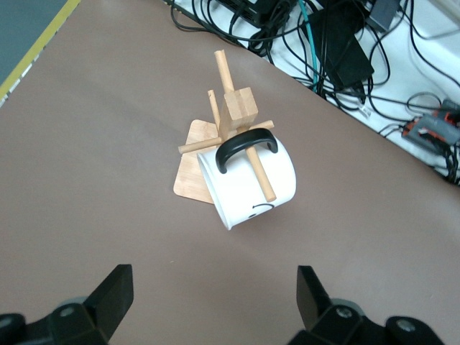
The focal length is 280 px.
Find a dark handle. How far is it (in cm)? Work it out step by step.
Position in the image: (243, 140)
Edge pixels: (216, 160), (274, 136)
Span in the image = √((274 − 216)² + (160 − 136)²) = 63 px
True span ≈ 6.0 cm
Distance from the camera = focal length × true span / span in the image = 280 × 6.0 / 63 = 26.7 cm
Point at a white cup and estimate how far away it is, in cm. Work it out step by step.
Position in the image: (235, 190)
Edge pixels: (210, 193), (291, 162)
Span in the image = √((291 − 210)² + (193 − 162)²) = 87 px
True span ≈ 9.3 cm
Distance from the camera = focal length × true span / span in the image = 280 × 9.3 / 87 = 29.9 cm
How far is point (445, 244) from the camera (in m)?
0.60
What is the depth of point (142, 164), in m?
0.57
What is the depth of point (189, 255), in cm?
55.3
